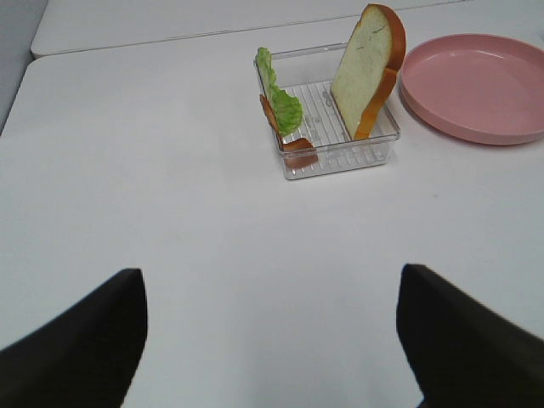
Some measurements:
left/right shift for the green lettuce leaf	2.7 centimetres to the right
the bread located at (x=365, y=76) from fingertips, gripper axes	11.3 centimetres to the right / 1.8 centimetres up / 38.5 centimetres forward
forward gap from the fingertips along the approach axis to the green lettuce leaf	44.6 centimetres
